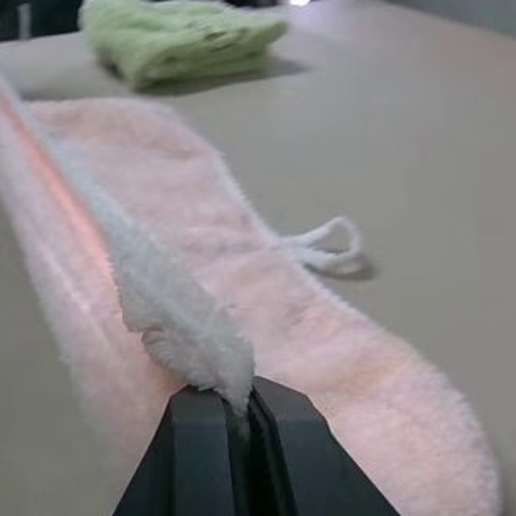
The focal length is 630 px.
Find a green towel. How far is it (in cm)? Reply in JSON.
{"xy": [167, 40], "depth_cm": 53.7}
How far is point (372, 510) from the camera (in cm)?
6.7
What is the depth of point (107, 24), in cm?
56.0
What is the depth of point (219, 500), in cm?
6.5
